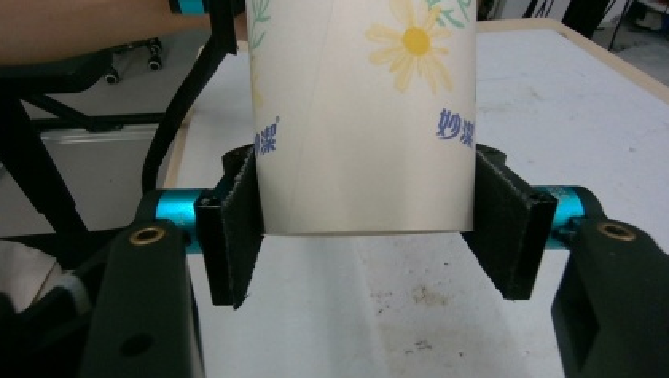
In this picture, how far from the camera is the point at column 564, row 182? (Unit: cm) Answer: Approx. 29.0 cm
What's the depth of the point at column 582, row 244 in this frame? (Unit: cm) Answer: Approx. 6.9 cm
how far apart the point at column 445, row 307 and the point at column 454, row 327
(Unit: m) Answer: Approx. 0.013 m
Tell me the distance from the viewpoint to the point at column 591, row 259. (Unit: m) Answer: Approx. 0.065 m
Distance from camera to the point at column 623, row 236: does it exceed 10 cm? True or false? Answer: False
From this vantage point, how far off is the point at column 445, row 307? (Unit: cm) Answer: Approx. 21.4 cm
